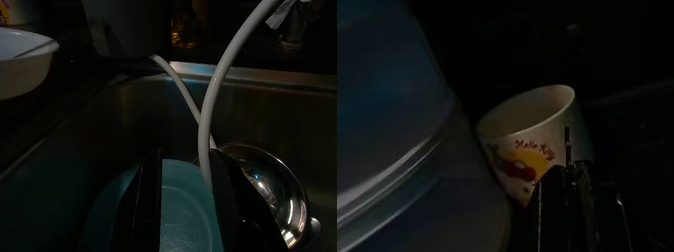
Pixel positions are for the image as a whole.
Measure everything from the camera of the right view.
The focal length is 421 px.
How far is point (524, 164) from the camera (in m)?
0.325
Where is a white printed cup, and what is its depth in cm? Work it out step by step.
Position in the image: (529, 132)
Endpoints: (490, 165), (582, 119)
Size in pixels = √((582 − 490)² + (165 − 119)²) = 103 px
Real size ≈ 8.3 cm
Depth = focal length × real size / size in pixels = 421 × 8.3 / 103 = 33.9 cm
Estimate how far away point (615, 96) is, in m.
0.388
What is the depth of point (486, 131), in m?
0.345
